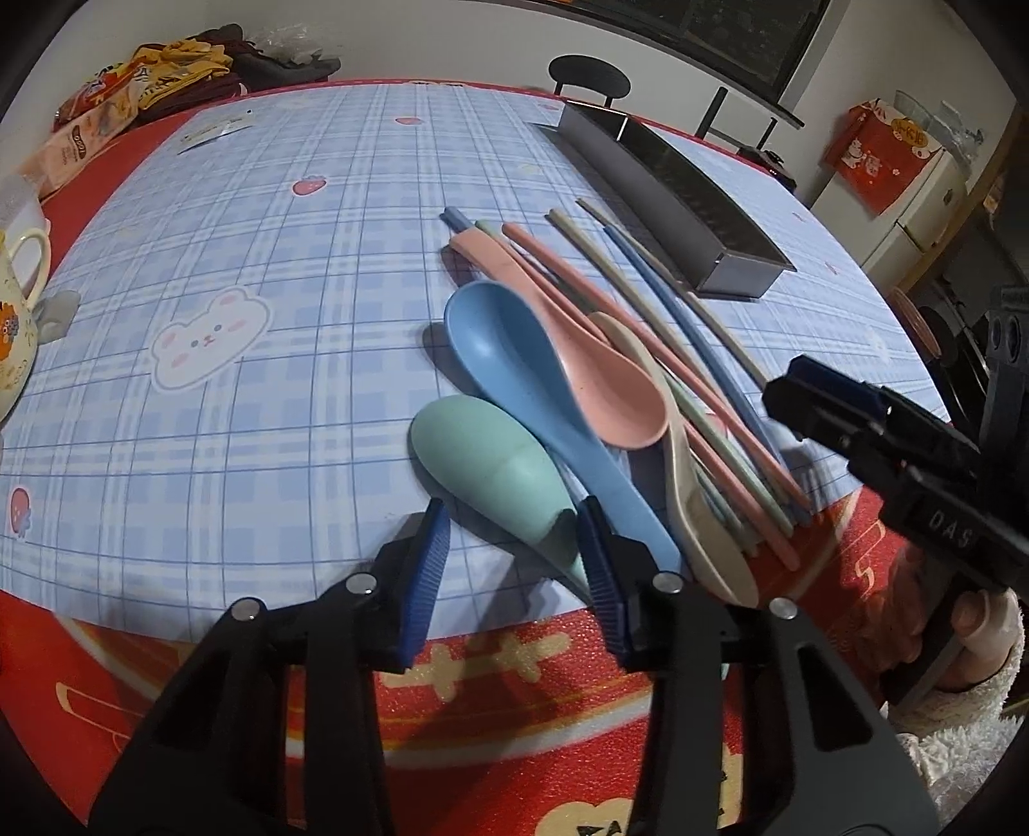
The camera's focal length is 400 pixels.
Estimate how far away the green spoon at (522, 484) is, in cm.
12.9
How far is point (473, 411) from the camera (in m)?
0.138
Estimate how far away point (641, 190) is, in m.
0.265
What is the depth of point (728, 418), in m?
0.181
